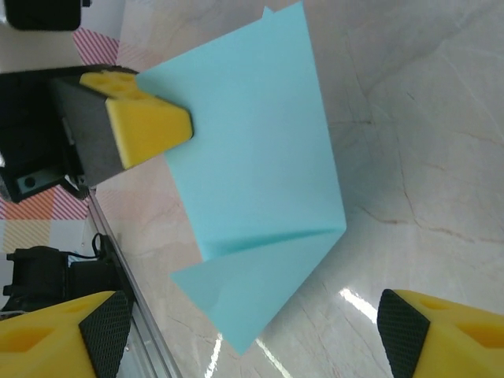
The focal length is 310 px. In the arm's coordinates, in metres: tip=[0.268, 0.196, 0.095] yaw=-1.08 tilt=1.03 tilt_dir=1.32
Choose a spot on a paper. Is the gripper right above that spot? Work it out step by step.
Paper: pixel (254, 173)
Going straight down, the gripper lands at: (395, 280)
Offset right in the picture ≈ -0.037 m
Offset up in the picture ≈ 0.052 m
Picture right, in the arm's axes = (cos(yaw), sin(yaw)) = (cos(-1.08), sin(-1.08)) = (0.471, -0.882)
Picture up, in the arm's axes = (-sin(yaw), cos(yaw)) = (0.882, 0.471)
Move = offset right * picture right + offset up * picture up = -0.037 * (0.471, -0.882) + 0.052 * (0.882, 0.471) = (0.028, 0.057) m
New position = tip + move = (0.268, 0.196) + (0.028, 0.057) = (0.296, 0.253) m
Length of the move = sqrt(0.028^2 + 0.057^2) = 0.064 m
Lined up (within 0.02 m)? 0.064 >= 0.02, so no
